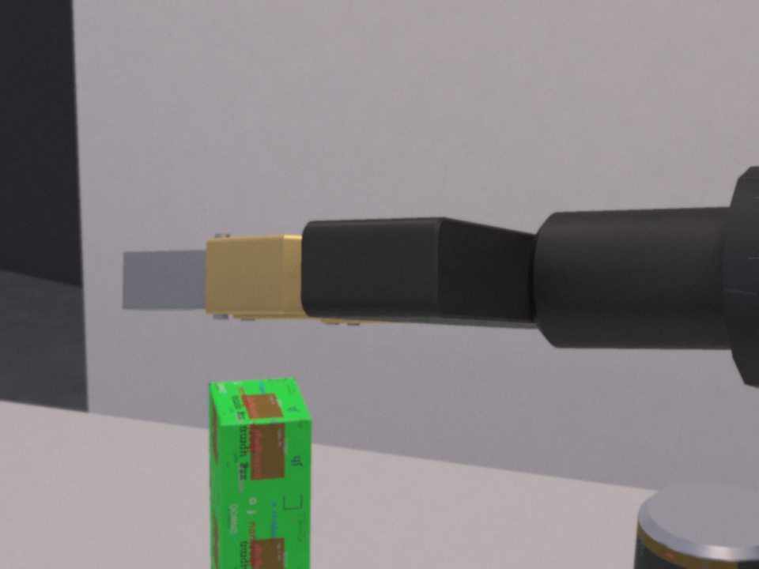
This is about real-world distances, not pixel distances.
Between point x=199, y=485 and point x=294, y=444, what's the distance? -> 33.3 cm
What's the distance from my viewpoint to point x=598, y=37? -> 114.8 cm
Which lies at a shorter distance from the camera: point x=632, y=363 or point x=294, y=444? -> Point x=294, y=444
Tell me the distance from the viewpoint to point x=211, y=281. -> 49.8 cm
Next: point x=749, y=482 or point x=199, y=485, which is closer to the camera? -> Point x=199, y=485
Give the depth of point x=230, y=476 relative to the camera. -> 73.2 cm
